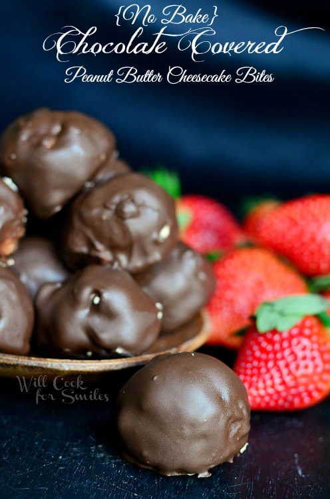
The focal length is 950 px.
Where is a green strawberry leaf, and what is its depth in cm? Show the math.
Pixel: (165, 179)
Edges: (142, 168), (180, 191)
Size in the image = sqrt((180 - 142)**2 + (191 - 168)**2) = 44 px
Actual size ~ 1.8 cm
Depth = focal length * actual size / size in the image = 950 * 1.8 / 44 = 38.9 cm
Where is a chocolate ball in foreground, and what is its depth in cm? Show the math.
Pixel: (182, 415)
Edges: (118, 428), (247, 402)
Size in the image = sqrt((247 - 118)**2 + (428 - 402)**2) = 132 px
Actual size ~ 3.4 cm
Depth = focal length * actual size / size in the image = 950 * 3.4 / 132 = 24.5 cm
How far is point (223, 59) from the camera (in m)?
0.373
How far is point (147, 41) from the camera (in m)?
0.370
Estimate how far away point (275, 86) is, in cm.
38.8
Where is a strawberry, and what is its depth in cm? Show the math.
Pixel: (247, 290)
Edges: (208, 343), (276, 257)
Size in the image = sqrt((276 - 208)**2 + (343 - 257)**2) = 110 px
Actual size ~ 3.7 cm
Depth = focal length * actual size / size in the image = 950 * 3.7 / 110 = 32.0 cm
